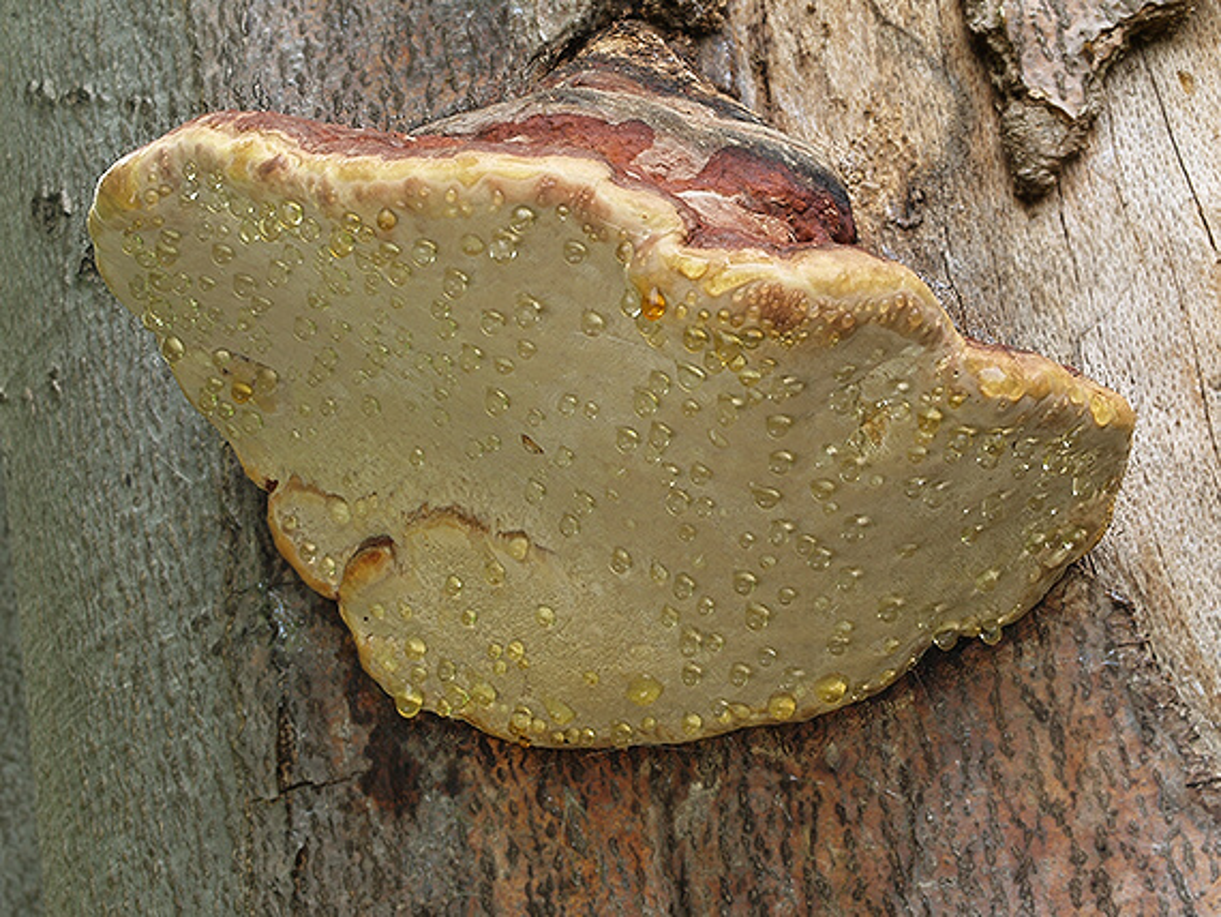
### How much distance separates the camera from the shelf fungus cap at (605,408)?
~10.2 inches

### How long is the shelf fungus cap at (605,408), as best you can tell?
~6.3 inches

